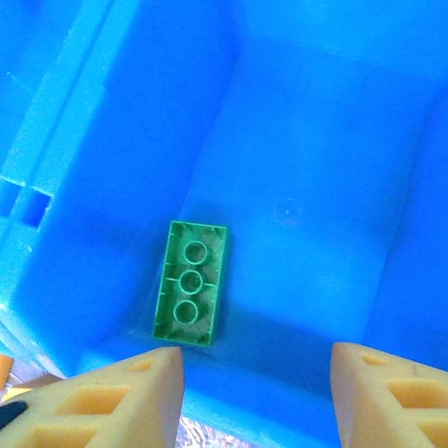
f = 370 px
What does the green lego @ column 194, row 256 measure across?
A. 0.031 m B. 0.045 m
A. 0.031 m
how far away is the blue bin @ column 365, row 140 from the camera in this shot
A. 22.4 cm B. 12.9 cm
A. 22.4 cm
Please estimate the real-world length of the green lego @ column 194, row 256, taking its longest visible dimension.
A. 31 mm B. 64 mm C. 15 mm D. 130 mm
B. 64 mm
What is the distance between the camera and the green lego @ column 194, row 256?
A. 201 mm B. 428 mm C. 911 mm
A. 201 mm
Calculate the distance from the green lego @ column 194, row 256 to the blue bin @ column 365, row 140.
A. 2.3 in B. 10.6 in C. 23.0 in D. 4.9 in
D. 4.9 in
